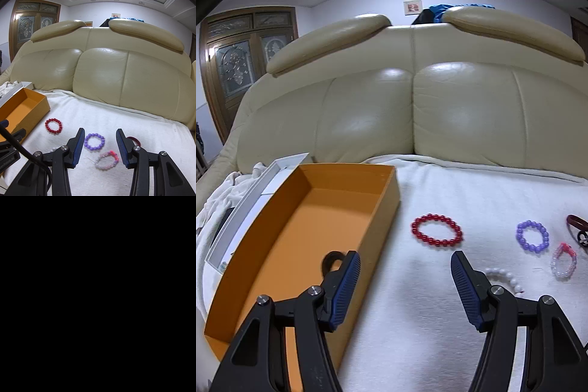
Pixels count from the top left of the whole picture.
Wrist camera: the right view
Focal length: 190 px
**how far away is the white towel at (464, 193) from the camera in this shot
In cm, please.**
The white towel at (464, 193) sits about 29.1cm away.

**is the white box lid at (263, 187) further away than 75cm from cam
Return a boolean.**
false

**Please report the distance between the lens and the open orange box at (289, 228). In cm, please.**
28.4cm or so.

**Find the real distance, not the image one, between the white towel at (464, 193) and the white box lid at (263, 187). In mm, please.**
My estimate is 470mm.

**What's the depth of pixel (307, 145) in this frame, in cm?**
43.4cm, roughly.

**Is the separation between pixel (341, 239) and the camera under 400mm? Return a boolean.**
true

